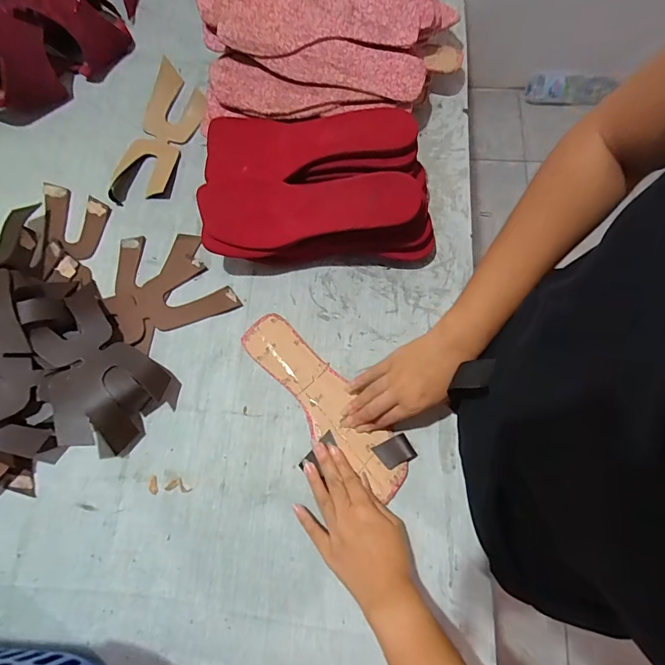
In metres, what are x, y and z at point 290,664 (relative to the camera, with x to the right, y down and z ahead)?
(-0.040, 0.318, 0.390)

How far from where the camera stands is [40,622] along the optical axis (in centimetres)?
40.6

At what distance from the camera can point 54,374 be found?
1.370ft

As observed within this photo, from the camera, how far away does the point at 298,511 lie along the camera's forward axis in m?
0.412

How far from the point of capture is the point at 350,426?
44.1cm

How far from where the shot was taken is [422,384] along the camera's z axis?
0.382 m

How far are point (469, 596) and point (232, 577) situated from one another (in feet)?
0.774

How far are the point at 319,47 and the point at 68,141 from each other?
0.356 m

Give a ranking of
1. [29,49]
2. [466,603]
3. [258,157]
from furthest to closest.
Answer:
[29,49] → [258,157] → [466,603]

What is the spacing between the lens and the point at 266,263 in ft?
1.620

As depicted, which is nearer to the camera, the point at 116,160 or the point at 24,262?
the point at 24,262

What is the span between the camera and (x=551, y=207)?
31.7 cm

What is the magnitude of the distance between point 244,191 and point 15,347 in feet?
0.932

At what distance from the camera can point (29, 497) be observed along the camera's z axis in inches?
17.10

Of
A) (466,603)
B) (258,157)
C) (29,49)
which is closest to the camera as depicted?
(466,603)

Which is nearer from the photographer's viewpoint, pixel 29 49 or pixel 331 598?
pixel 331 598

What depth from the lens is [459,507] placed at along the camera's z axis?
0.407 meters

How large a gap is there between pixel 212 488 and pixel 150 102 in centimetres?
51.6

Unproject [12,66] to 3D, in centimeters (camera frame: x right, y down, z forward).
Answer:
(-41.2, -34.1, 52.3)

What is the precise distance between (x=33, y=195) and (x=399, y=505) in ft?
1.959

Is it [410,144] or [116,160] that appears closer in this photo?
[410,144]

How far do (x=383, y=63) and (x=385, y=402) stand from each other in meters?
0.408

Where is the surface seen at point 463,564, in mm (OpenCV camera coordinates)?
(130, 231, 405)
